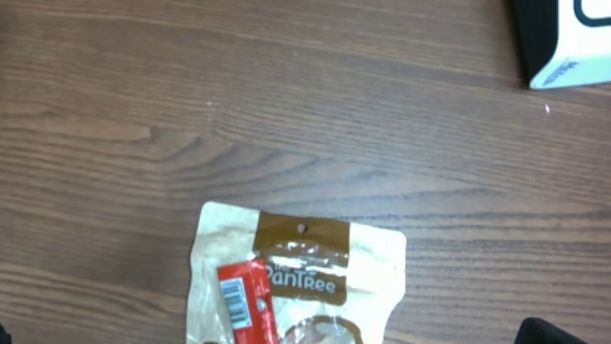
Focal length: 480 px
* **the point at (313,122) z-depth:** 382 millimetres
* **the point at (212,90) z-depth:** 377 millimetres
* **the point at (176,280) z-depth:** 347 millimetres
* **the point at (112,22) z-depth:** 377 millimetres
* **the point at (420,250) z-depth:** 374 millimetres
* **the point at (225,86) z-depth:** 379 millimetres
